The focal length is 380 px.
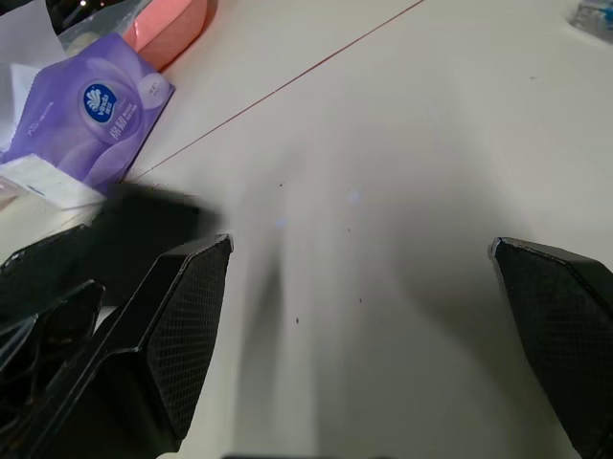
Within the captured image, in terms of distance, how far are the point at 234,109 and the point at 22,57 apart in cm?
20.5

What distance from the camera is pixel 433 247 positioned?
11.4 cm

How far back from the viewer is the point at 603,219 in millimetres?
94

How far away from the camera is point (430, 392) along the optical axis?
0.093m

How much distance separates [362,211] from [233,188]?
0.078 m

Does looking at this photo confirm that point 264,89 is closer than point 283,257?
No

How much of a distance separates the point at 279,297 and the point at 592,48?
0.440ft

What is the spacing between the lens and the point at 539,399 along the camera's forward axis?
0.268 feet

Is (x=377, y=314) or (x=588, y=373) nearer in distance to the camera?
(x=588, y=373)

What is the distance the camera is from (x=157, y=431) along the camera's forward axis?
0.064m

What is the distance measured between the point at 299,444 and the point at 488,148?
107 millimetres

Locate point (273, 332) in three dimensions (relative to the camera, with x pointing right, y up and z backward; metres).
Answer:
(-0.009, -0.035, -0.128)

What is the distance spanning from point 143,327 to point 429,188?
9.9cm

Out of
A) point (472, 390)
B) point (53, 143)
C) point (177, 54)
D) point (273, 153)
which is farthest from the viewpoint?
point (177, 54)

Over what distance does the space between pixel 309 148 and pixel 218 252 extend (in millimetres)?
94

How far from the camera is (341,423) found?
101 millimetres

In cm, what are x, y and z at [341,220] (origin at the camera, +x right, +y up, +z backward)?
(1.5, 0.3, -13.8)

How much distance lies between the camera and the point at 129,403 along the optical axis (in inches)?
2.37

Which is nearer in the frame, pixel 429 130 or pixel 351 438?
pixel 351 438

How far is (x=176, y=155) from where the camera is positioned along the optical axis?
0.822 feet

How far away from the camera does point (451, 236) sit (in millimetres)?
112

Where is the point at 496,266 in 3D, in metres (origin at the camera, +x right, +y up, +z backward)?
(0.053, -0.010, -0.101)

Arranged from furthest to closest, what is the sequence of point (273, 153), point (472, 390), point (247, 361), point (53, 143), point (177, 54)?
point (177, 54), point (53, 143), point (273, 153), point (247, 361), point (472, 390)
